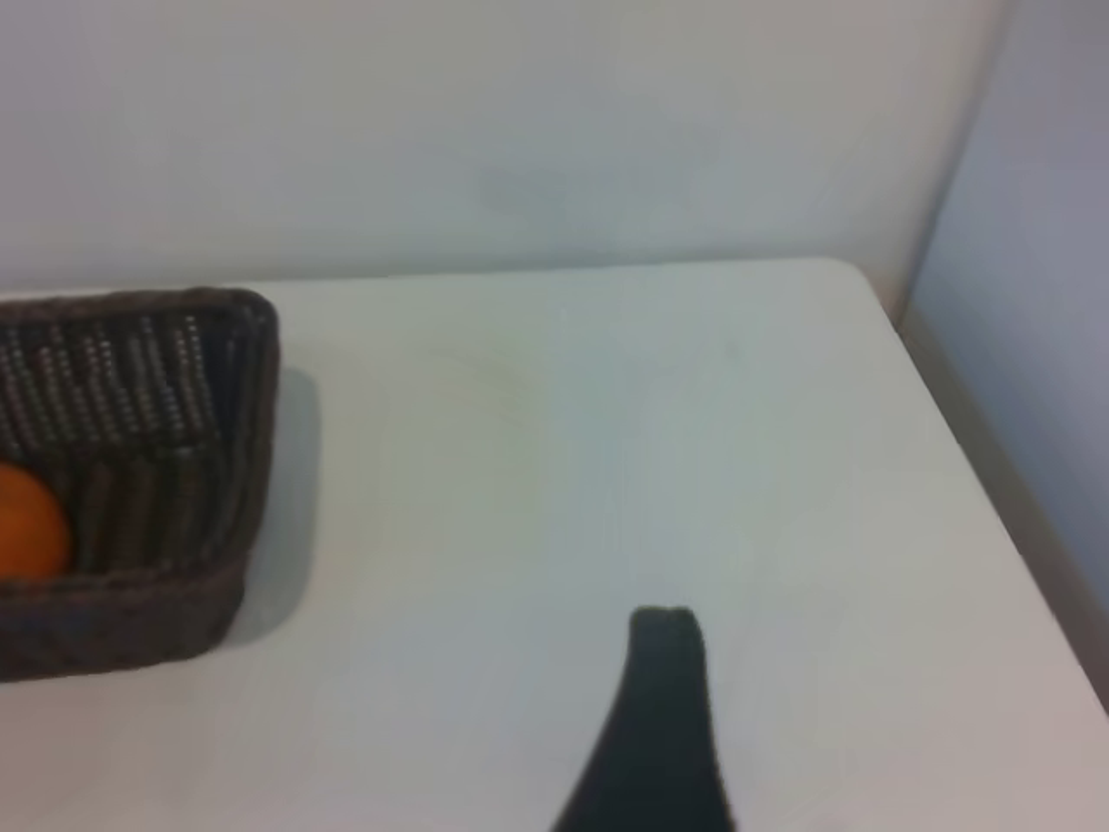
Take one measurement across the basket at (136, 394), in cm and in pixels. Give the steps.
Physical size ≈ 21.0 cm
Opposite edges: (139, 293), (139, 666)
Apparent size = 666 − 293 = 373 px
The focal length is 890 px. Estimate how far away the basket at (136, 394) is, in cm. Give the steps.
Distance = focal length × physical size ÷ apparent size = 890 × 21.0 ÷ 373 = 50.1 cm
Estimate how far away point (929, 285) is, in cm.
74.2
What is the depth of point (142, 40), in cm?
57.9
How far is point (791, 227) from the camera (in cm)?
71.0
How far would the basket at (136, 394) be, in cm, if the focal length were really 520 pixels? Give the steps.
Distance = focal length × physical size ÷ apparent size = 520 × 21.0 ÷ 373 = 29.3 cm
